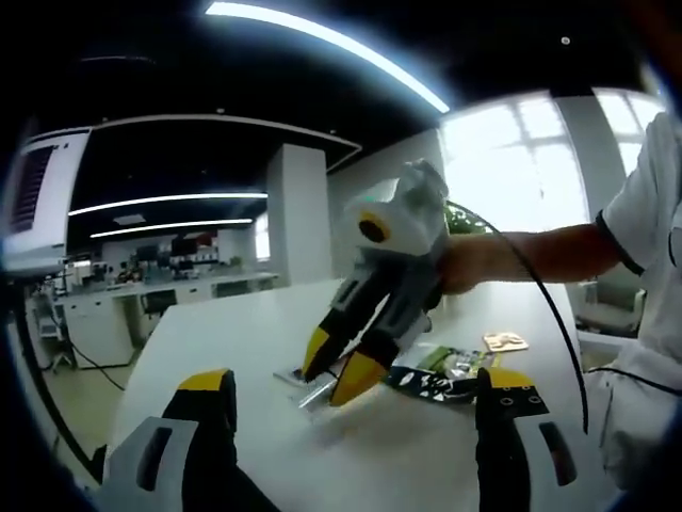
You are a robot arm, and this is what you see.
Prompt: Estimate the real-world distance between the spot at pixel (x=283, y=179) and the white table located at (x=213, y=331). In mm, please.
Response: 2811

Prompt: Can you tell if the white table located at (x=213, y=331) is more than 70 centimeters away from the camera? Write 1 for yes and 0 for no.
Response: 0

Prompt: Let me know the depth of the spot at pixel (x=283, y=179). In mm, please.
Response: 2822

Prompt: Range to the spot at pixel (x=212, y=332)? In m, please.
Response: 0.434

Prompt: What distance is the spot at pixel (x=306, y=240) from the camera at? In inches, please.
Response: 120.1

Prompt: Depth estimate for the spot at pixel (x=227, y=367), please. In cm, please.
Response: 27.4

